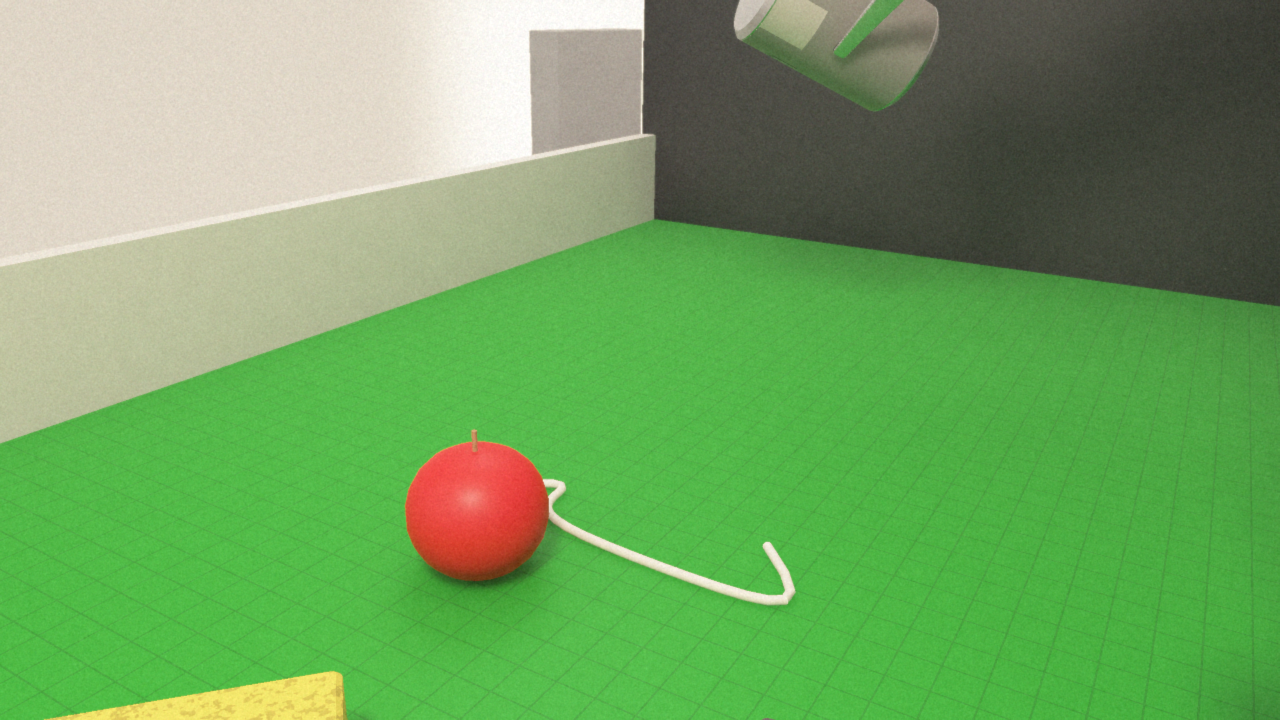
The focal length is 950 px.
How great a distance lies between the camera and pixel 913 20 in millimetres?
581

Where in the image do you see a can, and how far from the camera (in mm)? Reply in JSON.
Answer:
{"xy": [824, 28], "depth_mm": 572}

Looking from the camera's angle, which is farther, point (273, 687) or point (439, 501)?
point (439, 501)

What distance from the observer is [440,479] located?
16.82 inches

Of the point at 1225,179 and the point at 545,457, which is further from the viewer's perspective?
the point at 1225,179

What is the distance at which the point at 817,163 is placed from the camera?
1091 mm

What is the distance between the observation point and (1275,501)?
0.538m

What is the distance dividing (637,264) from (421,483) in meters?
0.605

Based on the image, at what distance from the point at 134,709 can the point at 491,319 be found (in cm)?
53.9

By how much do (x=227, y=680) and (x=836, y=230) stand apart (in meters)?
0.867

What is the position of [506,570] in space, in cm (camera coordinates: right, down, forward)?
(-6.1, 9.7, 43.7)

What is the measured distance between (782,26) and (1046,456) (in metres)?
0.309

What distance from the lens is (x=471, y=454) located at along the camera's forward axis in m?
0.438

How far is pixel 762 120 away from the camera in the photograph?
1110mm

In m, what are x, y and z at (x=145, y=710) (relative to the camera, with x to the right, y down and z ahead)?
(-0.160, 0.114, 0.308)

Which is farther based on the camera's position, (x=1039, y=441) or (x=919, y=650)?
(x=1039, y=441)

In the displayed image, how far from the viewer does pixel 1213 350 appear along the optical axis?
778 millimetres

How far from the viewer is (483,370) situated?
0.711 metres
